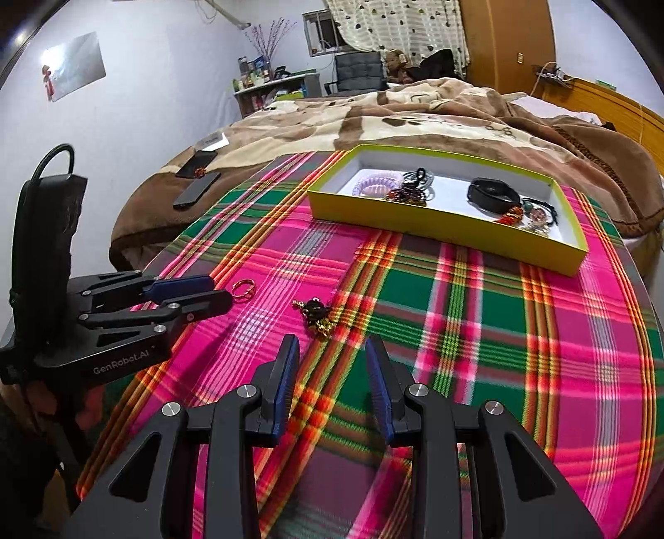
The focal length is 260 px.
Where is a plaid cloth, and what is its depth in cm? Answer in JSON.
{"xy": [519, 339], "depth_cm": 13.5}
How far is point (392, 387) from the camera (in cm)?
8.0
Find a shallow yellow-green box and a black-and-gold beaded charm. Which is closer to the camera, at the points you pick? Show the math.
Shallow yellow-green box: at (450, 219), depth ≈ 19.1 cm
Black-and-gold beaded charm: at (314, 311), depth ≈ 16.7 cm
Depths: 16.7 < 19.1
Closer to the camera: black-and-gold beaded charm
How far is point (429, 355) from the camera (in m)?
0.145
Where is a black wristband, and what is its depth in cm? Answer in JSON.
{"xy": [480, 188], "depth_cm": 24.6}
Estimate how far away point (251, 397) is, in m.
0.074
